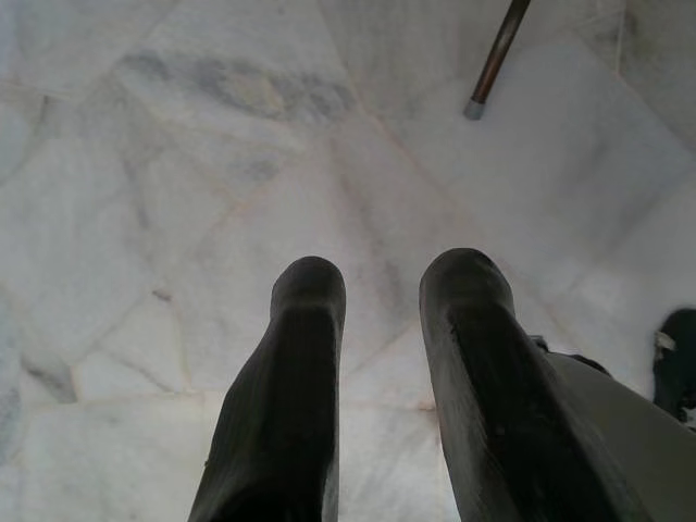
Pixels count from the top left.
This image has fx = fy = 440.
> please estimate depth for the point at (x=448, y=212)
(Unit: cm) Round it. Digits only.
62
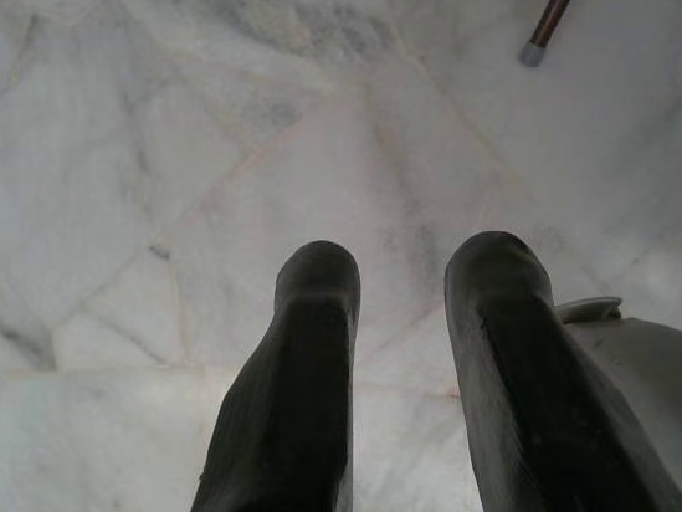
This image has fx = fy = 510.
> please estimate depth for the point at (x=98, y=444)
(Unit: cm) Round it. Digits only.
71
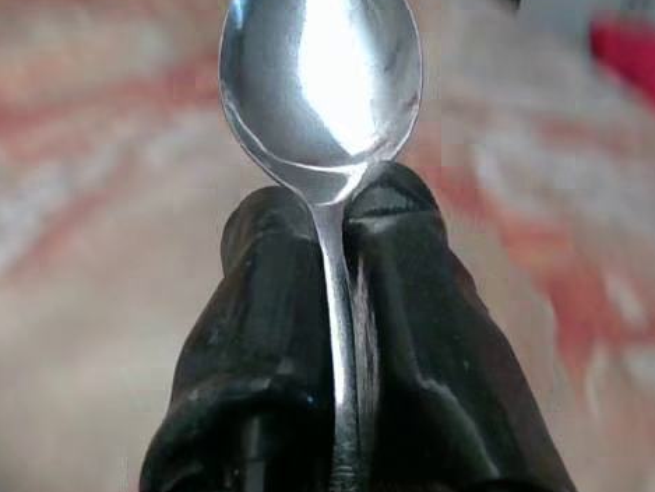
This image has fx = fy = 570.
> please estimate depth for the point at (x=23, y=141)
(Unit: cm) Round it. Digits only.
29
